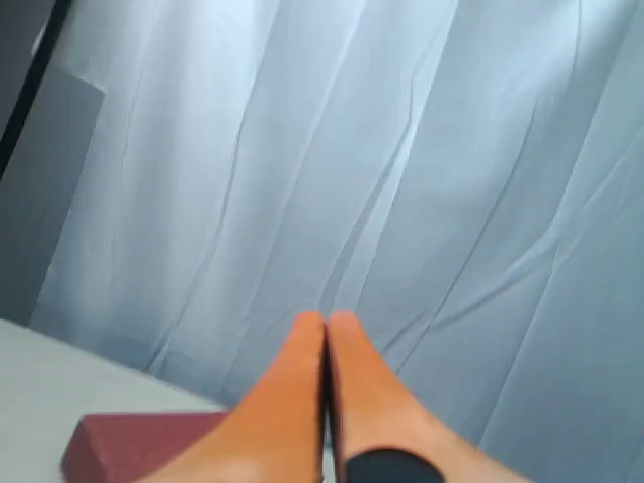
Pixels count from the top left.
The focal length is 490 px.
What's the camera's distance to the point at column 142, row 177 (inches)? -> 29.0 inches
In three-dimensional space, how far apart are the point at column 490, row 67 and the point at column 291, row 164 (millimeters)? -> 321 millimeters
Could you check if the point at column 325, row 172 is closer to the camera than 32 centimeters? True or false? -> false
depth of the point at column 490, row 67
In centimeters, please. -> 72.2 centimeters
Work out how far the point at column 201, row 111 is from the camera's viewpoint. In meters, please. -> 0.728 meters
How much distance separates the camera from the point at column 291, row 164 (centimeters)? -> 73.5 centimeters
